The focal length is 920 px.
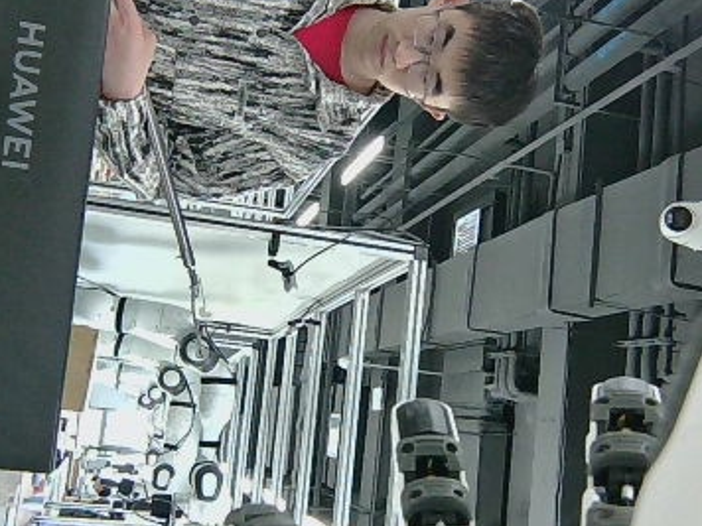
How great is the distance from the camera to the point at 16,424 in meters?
0.647

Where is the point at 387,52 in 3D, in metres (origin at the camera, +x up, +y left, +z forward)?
(0.324, -0.056, 1.420)

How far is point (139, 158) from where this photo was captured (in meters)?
1.398

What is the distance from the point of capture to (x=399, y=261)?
234.8 centimetres

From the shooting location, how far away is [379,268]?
2.483 m

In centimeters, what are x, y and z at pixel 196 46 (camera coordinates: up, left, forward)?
(33.7, 24.1, 144.2)

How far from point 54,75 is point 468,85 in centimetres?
80.5

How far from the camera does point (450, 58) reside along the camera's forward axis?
1.352m

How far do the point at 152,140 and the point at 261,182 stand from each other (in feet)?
0.741

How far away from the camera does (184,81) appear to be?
4.747ft

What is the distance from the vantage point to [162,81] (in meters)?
1.441

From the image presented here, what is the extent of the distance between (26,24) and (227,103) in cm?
80.7

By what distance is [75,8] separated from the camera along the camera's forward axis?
2.208ft

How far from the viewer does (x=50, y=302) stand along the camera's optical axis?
2.153ft

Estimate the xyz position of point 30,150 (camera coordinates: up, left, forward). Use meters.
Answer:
(0.080, 0.229, 0.659)
